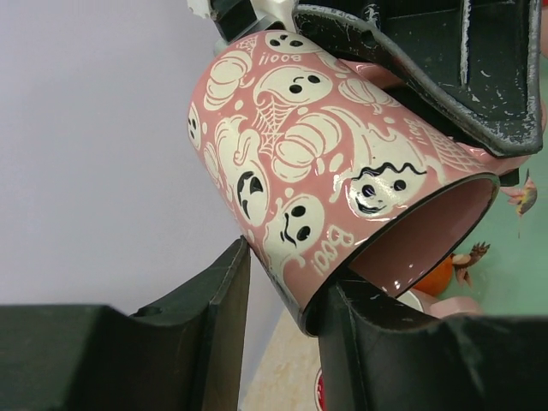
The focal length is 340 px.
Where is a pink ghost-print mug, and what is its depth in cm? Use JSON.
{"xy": [331, 177], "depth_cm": 10.3}
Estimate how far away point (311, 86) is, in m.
0.121
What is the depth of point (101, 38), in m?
0.463
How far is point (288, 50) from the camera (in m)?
0.136
